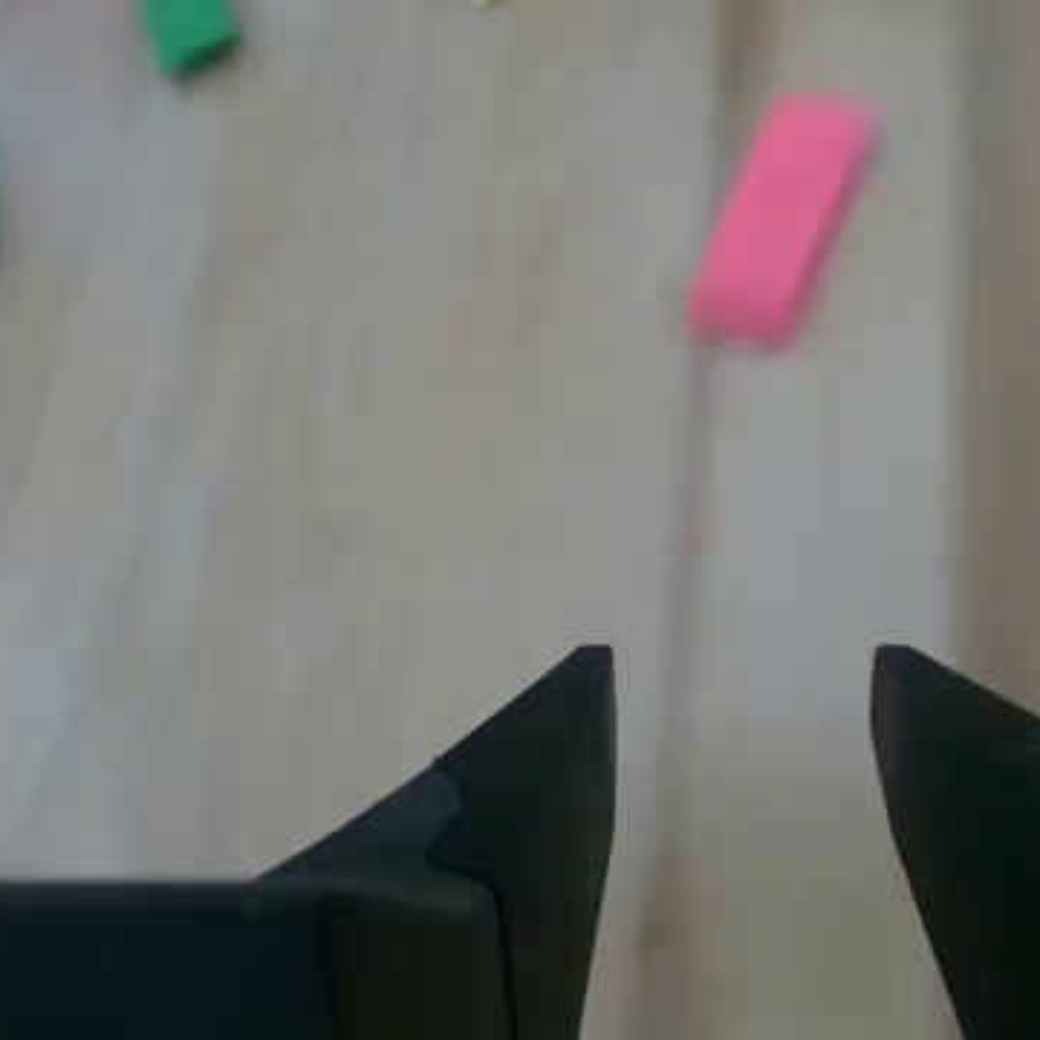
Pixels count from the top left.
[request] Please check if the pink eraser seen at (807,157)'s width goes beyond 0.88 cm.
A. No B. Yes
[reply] B. Yes
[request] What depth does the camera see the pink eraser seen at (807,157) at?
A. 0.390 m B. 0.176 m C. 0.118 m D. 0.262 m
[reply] B. 0.176 m
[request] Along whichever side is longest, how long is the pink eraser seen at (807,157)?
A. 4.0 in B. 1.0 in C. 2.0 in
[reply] C. 2.0 in
